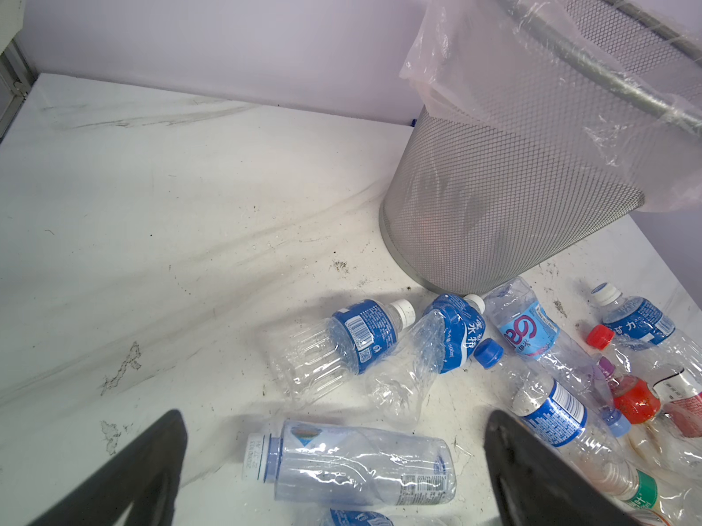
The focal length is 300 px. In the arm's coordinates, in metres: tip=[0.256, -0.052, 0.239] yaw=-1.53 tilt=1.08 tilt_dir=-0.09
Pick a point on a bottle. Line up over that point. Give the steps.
Bottle: at (335, 466)
Spot straight below the gripper: (281, 460)
Offset right in the picture ≈ 0.047 m
Offset up in the picture ≈ -0.004 m
Picture right, in the arm's axes = (cos(yaw), sin(yaw)) = (cos(-1.53), sin(-1.53)) = (0.041, -0.999)
Picture up, in the arm's axes = (-sin(yaw), cos(yaw)) = (0.999, 0.041)
Move = offset right × picture right + offset up × picture up = 0.047 × (0.041, -0.999) + (-0.004) × (0.999, 0.041) = (-0.002, -0.047) m
Target = tip + move = (0.256, -0.052) + (-0.002, -0.047) = (0.254, -0.099) m
Length of the move = √((-0.002)² + (-0.047)²) = 0.047 m
Lined up before the move (within 0.02 m)? 0.047 ≥ 0.02, so no
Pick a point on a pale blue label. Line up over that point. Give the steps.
Pale blue label: at (532, 332)
Spot straight below the gripper: (281, 460)
Offset right in the picture ≈ 0.290 m
Offset up in the picture ≈ 0.122 m
Picture right, in the arm's axes = (cos(yaw), sin(yaw)) = (cos(-1.53), sin(-1.53)) = (0.041, -0.999)
Picture up, in the arm's axes = (-sin(yaw), cos(yaw)) = (0.999, 0.041)
Move = offset right × picture right + offset up × picture up = 0.290 × (0.041, -0.999) + 0.122 × (0.999, 0.041) = (0.134, -0.285) m
Target = tip + move = (0.256, -0.052) + (0.134, -0.285) = (0.390, -0.337) m
Length of the move = √(0.134² + (-0.285)²) = 0.315 m
Lined up before the move (within 0.02 m)? 0.315 ≥ 0.02, so no
